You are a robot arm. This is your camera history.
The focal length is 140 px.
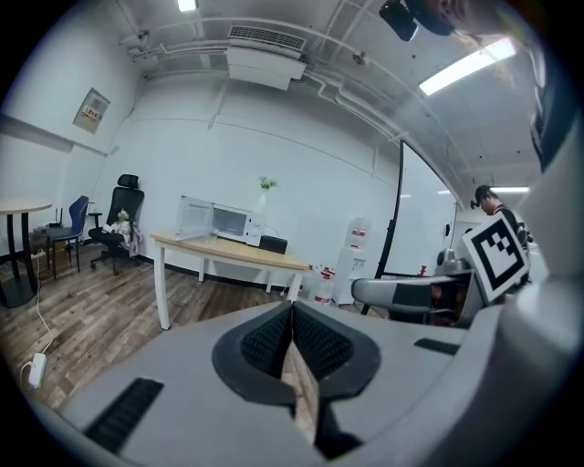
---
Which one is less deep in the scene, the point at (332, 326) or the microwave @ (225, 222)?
The point at (332, 326)
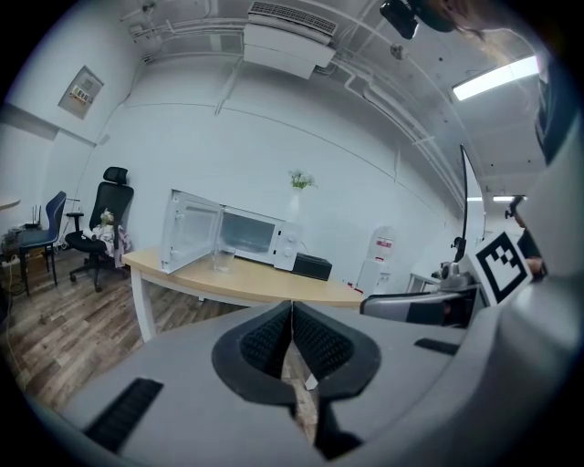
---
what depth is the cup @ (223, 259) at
0.48 m
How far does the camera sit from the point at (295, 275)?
0.69 m
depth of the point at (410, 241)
2.09 m
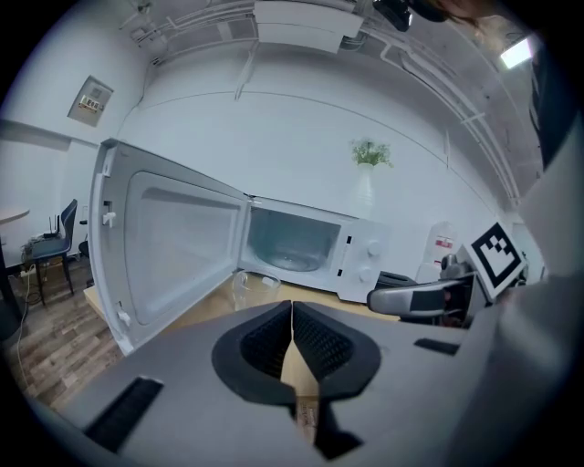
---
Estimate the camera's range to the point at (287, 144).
1.07 m
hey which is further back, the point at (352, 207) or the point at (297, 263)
The point at (297, 263)
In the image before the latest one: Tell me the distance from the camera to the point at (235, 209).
0.67 m
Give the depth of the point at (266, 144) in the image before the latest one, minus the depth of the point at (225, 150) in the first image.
-0.21 m
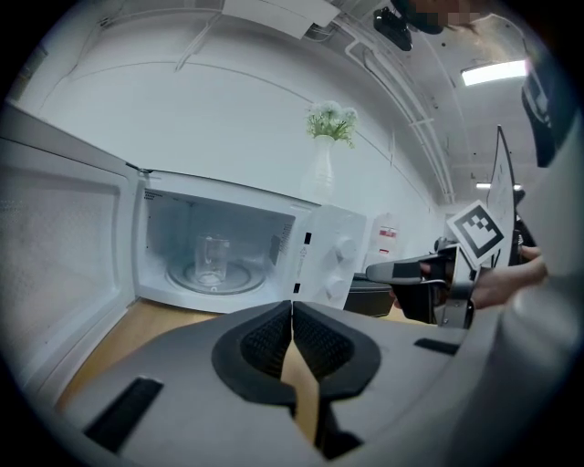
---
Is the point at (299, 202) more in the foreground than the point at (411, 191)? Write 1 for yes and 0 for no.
1
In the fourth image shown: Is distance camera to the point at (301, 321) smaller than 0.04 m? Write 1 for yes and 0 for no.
0
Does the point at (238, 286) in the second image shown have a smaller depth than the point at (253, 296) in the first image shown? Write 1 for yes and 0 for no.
1
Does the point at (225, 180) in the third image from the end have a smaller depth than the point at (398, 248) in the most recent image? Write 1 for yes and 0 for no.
1
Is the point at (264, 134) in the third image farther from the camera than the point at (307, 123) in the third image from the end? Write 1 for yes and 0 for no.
0
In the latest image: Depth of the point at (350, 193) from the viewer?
1.34 m
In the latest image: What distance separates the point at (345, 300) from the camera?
0.27 m
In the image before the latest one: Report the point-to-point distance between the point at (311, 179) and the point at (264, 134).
0.59 m
